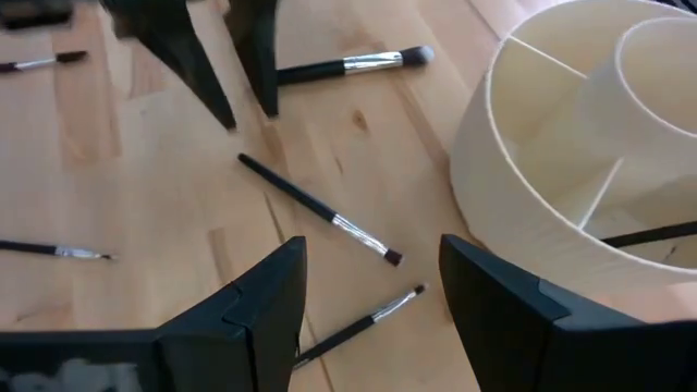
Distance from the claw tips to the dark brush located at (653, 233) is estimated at 6.0 inches.
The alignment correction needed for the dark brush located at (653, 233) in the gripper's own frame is 5.4 inches right and 0.9 inches down.
